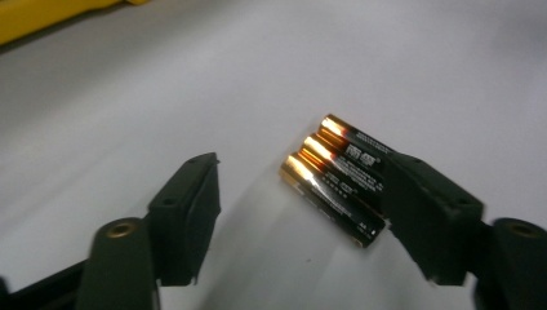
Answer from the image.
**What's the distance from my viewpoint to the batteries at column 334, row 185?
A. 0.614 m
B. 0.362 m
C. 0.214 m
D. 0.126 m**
D

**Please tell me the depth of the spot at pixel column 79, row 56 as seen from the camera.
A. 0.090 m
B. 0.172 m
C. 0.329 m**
B

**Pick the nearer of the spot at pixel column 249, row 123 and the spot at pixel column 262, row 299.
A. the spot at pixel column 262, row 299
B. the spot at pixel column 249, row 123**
A

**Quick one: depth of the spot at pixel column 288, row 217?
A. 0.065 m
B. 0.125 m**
B

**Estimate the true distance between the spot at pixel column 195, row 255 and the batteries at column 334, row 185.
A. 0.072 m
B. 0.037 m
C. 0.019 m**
A

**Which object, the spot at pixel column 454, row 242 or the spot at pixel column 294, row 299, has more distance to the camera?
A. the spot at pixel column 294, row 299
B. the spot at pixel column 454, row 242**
A

